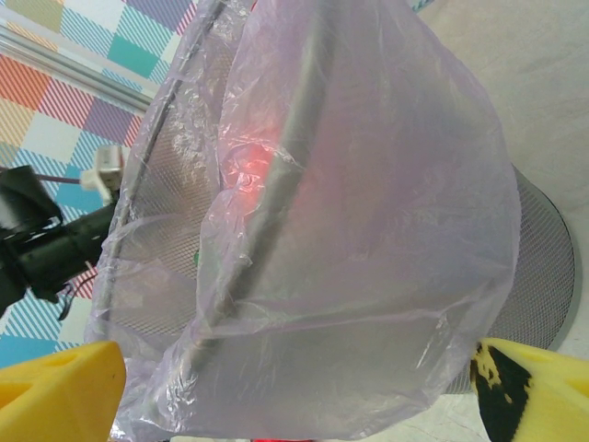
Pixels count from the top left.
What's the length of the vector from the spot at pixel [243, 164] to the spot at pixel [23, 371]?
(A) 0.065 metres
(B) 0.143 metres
A
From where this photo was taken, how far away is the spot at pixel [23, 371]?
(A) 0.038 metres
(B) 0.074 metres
B
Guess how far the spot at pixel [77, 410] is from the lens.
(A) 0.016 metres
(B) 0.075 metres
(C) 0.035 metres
B
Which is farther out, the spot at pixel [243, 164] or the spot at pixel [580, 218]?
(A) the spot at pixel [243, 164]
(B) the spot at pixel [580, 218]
B
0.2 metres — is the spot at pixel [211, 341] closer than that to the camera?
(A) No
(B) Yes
B
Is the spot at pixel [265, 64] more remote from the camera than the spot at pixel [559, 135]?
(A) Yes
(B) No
B
